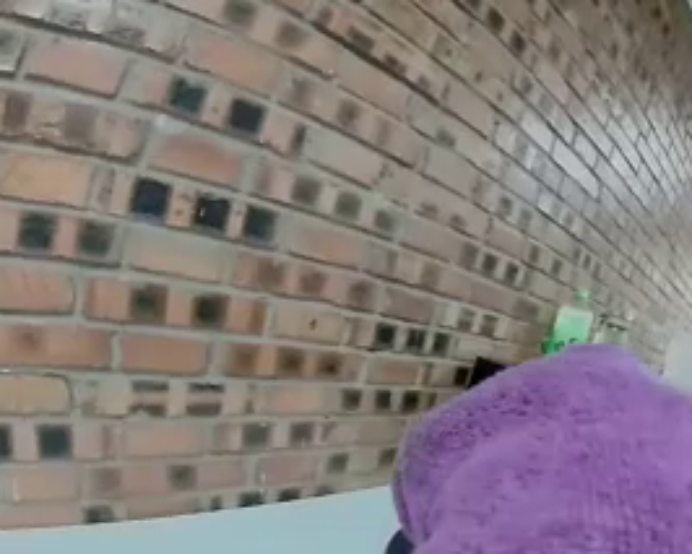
Question: Check: the spot at pixel (266, 84) nearer than 100cm to camera? (Y/N)
Answer: Y

Question: Distance of the cloth at (586, 550) from the lens?
Answer: 4.4cm

Question: Estimate how far from the lens the spot at pixel (157, 425) is.
Answer: 51.5cm

Question: Find the distance between the spot at pixel (573, 235) and the camera.
Answer: 88.9cm

Question: Work out how far the spot at pixel (521, 102) is from the camera's viewpoint.
Answer: 73.3cm

